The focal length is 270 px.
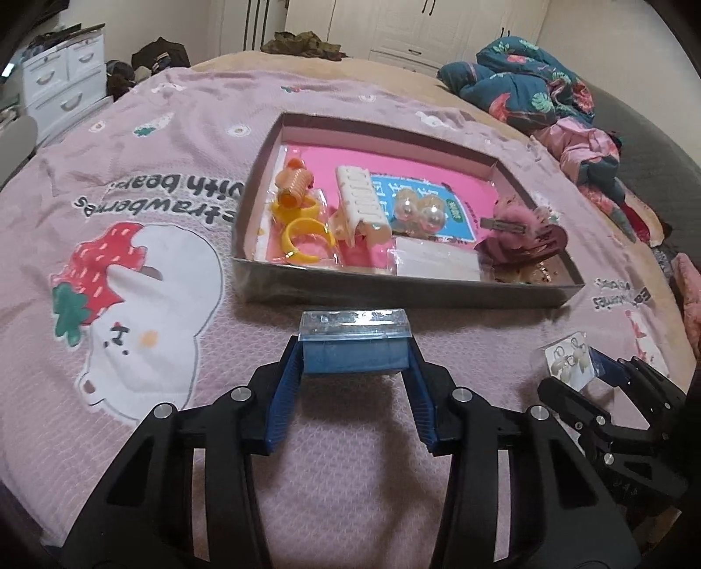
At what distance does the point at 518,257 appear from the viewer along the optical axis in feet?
0.677

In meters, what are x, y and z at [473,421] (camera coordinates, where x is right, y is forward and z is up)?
(0.035, 0.062, -0.040)

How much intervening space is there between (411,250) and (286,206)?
9.3 centimetres

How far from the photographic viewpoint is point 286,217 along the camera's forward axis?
187 millimetres

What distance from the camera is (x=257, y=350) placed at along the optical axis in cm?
13.7

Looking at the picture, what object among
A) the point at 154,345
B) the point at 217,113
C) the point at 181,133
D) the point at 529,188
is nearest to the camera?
the point at 154,345

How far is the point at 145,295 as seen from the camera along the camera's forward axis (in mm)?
134

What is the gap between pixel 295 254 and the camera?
0.173 meters

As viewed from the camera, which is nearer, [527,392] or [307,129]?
[527,392]

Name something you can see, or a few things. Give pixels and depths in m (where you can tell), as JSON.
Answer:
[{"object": "grey tray", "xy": [394, 293], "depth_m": 0.155}, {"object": "clear lid", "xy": [355, 325]}, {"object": "pink fluffy clip", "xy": [512, 215], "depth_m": 0.196}, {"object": "pink strawberry-print blanket", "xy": [175, 307], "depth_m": 0.138}]

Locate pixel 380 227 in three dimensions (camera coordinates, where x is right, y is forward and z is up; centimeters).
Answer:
(1.9, 16.7, 3.2)

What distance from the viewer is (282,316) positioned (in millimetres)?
155

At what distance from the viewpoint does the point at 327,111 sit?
1.167 ft

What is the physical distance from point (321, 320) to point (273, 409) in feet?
0.137

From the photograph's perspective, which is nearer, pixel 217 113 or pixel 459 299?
pixel 459 299

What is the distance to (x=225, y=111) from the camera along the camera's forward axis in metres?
0.308

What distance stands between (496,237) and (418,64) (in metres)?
2.629

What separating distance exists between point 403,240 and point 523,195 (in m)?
0.219
